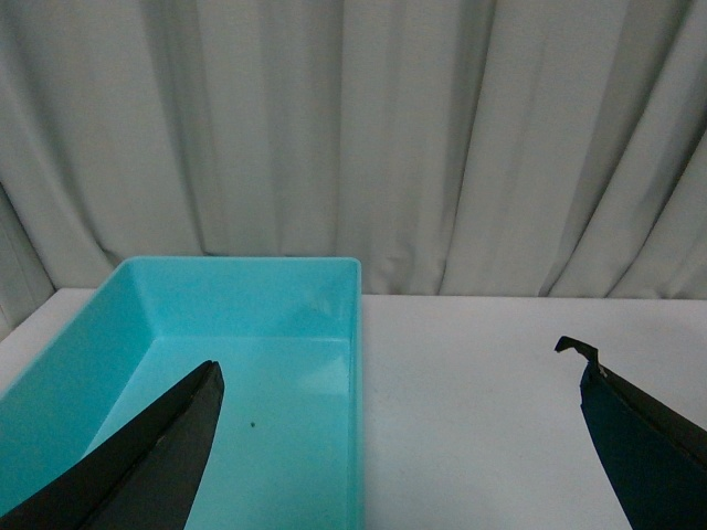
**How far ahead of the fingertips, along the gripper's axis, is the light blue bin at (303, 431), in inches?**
The approach depth from the fingertips to the light blue bin at (303, 431) is about 7.5 inches.

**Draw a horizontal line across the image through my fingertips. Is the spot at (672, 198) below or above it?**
The spot at (672, 198) appears above the fingertips in the image.

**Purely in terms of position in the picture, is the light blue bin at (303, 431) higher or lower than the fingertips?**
The light blue bin at (303, 431) is lower in the picture.

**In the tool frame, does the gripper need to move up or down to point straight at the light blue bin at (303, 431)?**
In the tool frame, pointing straight at the light blue bin at (303, 431) requires the gripper to move down.

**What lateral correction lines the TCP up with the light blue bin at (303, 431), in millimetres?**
The off-center distance of the light blue bin at (303, 431) from the gripper centerline is 53 millimetres to the left.

